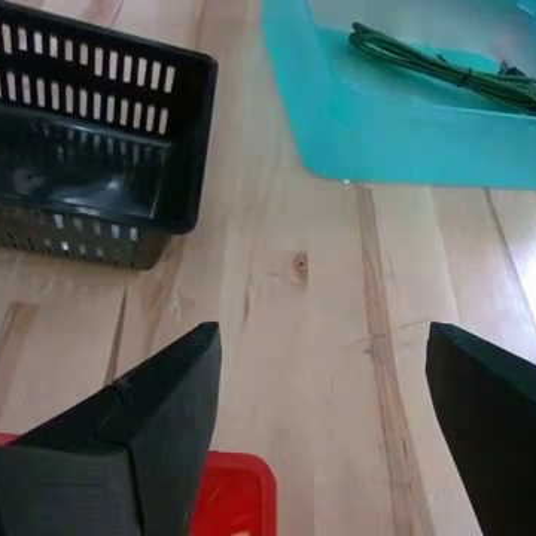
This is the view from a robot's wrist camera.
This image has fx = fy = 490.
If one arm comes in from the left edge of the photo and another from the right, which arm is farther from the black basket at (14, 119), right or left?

right

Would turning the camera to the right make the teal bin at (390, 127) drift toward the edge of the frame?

no

